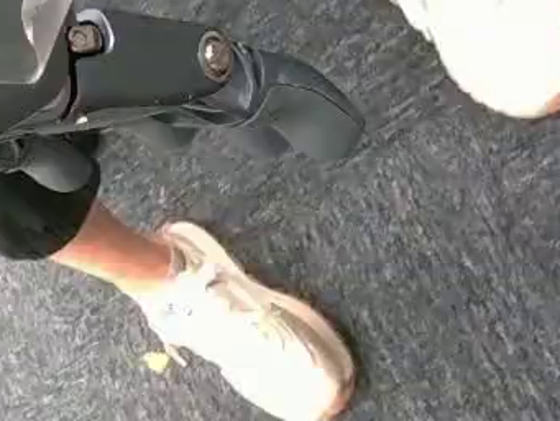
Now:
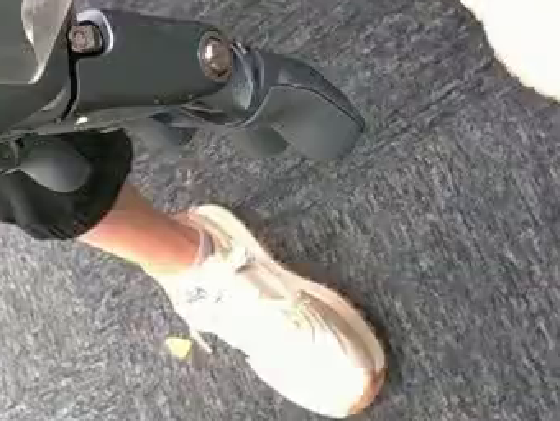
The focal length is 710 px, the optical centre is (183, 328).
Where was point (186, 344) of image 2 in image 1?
[163, 358]
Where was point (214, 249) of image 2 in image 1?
[185, 265]
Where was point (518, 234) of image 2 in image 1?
[475, 243]
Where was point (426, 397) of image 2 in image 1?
[394, 402]
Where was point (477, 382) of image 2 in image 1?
[441, 387]
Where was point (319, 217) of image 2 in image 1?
[287, 232]
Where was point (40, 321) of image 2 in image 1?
[22, 340]
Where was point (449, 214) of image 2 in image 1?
[410, 225]
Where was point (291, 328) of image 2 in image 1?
[262, 338]
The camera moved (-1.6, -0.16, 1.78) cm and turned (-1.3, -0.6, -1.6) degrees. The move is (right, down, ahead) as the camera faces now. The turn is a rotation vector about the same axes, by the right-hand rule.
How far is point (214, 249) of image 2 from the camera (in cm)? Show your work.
In image 1: (185, 265)
Lens distortion: small
Corrected for the turn = (185, 265) rotated by (1.3, 0.6, 1.6) degrees = (194, 249)
Disparity in x = 194 − 214 = -20 px
Pixels from centre = 194 − 183 = 11 px
Depth = (focal length × move right − pixels from centre × move ahead) ÷ disparity = (710 × (-1.6) − 11 × 1.78) ÷ (-20) = (-1136 − 19.58) ÷ (-20) = -1155.58 ÷ (-20) = 57.8 cm
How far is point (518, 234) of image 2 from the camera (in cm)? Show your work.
In image 1: (475, 243)
Lens distortion: small
Corrected for the turn = (475, 243) rotated by (1.3, 0.6, 1.6) degrees = (487, 235)
Disparity in x = 487 − 518 = -31 px
Pixels from centre = 487 − 183 = 304 px
Depth = (focal length × move right − pixels from centre × move ahead) ÷ disparity = (710 × (-1.6) − 304 × 1.78) ÷ (-31) = (-1136 − 541.12) ÷ (-31) = -1677.12 ÷ (-31) = 54.1 cm
